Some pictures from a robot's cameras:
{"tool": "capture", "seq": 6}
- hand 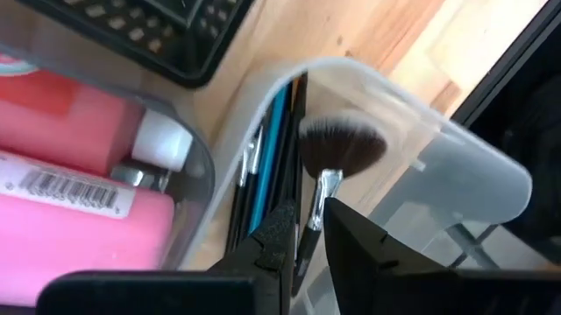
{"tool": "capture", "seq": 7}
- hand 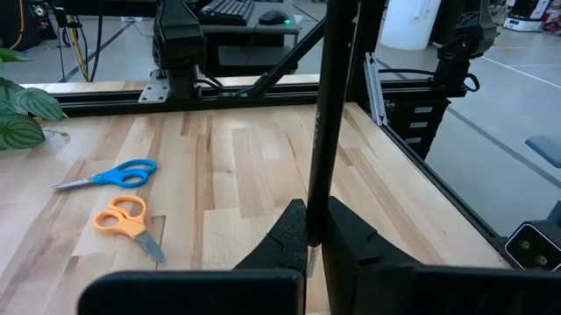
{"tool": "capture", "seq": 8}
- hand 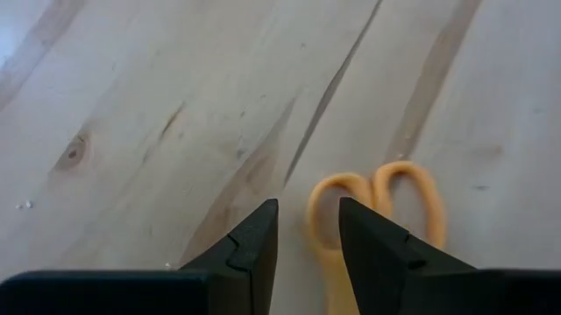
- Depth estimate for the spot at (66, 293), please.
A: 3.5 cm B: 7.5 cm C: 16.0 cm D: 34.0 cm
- A
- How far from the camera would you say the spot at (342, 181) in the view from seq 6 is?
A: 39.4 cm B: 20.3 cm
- B
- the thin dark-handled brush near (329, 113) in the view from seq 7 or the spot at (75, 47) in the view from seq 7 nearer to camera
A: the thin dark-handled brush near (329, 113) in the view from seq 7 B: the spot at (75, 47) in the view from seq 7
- A
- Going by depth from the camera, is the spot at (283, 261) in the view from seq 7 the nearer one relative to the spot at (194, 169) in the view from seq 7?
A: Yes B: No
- A
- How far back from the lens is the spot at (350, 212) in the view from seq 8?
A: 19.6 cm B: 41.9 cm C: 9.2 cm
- C
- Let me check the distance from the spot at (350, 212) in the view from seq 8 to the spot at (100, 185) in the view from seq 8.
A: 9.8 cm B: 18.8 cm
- A
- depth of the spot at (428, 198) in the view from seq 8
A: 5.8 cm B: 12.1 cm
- B
